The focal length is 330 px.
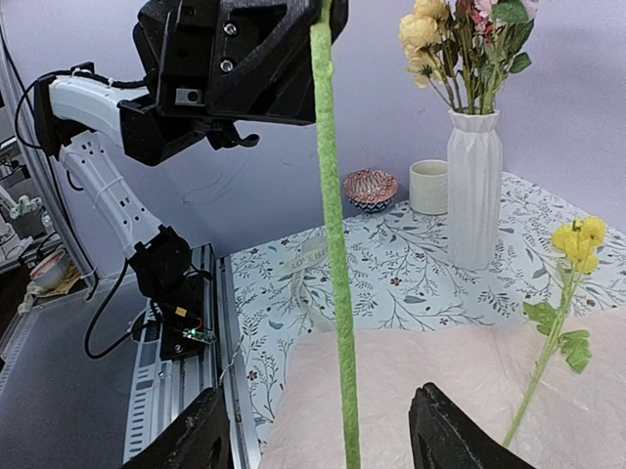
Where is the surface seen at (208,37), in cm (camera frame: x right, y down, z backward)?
(-5.8, -10.8, -15.5)

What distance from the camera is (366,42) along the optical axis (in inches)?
23.74

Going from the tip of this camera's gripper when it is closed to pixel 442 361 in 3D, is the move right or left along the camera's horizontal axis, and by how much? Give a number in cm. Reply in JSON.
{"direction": "right", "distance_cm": 14.9}

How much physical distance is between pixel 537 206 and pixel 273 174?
1.839ft

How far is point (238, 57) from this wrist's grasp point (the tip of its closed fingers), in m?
0.154

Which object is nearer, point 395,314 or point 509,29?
point 509,29

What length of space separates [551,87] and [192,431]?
76.8 centimetres

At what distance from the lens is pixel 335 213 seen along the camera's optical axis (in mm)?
114

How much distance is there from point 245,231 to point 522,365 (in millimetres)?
582

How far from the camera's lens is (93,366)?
1.410 ft

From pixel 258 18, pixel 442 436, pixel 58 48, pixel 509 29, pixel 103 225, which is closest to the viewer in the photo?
pixel 442 436

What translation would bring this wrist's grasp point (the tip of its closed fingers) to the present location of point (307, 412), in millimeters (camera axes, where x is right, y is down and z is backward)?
(-9, 146, -237)

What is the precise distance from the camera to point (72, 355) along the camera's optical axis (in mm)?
458

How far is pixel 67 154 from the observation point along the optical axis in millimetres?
363

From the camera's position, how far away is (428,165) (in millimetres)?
662

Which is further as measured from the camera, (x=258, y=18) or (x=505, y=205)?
(x=505, y=205)

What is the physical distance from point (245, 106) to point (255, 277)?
45.0 centimetres

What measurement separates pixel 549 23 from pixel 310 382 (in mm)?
753

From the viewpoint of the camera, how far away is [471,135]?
381 millimetres

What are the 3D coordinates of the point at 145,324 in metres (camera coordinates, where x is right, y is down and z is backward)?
(-0.289, 0.157, -0.503)

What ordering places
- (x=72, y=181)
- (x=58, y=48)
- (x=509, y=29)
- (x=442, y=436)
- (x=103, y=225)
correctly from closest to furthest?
(x=442, y=436) < (x=509, y=29) < (x=58, y=48) < (x=72, y=181) < (x=103, y=225)

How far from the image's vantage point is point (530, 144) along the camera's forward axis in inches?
25.10

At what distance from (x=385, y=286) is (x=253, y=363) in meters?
0.224

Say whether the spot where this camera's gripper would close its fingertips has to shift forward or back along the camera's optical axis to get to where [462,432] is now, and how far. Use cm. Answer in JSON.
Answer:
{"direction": "back", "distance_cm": 3.1}

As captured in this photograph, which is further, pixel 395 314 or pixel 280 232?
pixel 280 232

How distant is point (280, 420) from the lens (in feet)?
1.072

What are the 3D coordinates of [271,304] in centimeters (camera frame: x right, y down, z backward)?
(-6.7, 11.1, -50.6)
